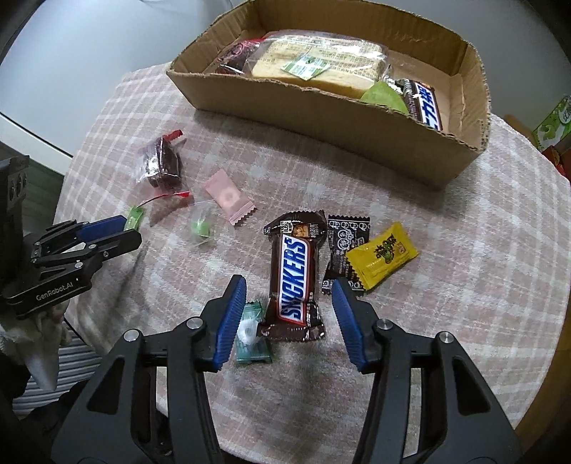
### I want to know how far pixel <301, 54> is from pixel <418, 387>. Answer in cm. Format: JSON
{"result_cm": 28.0}

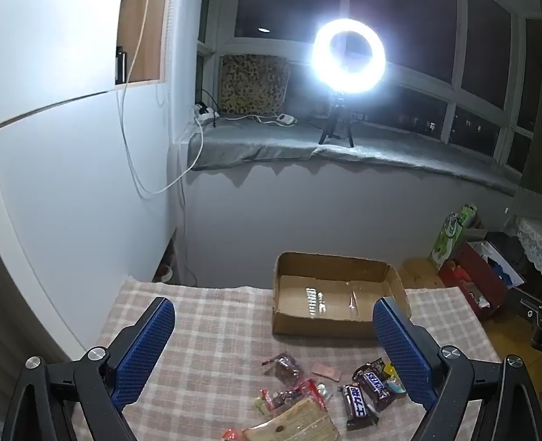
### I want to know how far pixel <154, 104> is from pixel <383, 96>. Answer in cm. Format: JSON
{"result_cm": 137.6}

